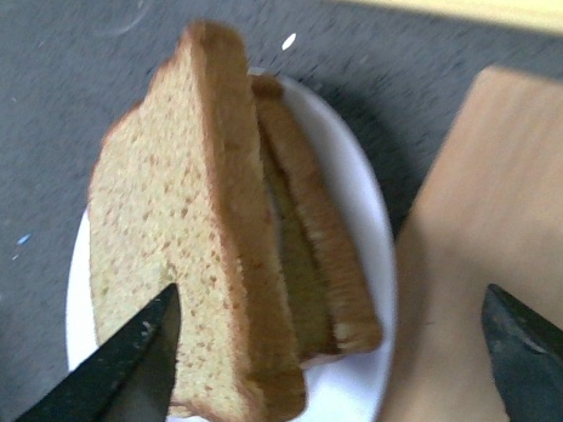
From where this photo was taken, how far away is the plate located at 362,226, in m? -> 0.156 metres.
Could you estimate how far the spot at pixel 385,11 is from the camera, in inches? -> 8.0 inches.
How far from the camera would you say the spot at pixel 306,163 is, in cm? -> 16.3 centimetres.
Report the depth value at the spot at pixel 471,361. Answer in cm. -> 14.6 centimetres.
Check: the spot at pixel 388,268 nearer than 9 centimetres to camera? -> No.
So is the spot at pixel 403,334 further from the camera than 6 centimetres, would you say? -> Yes.
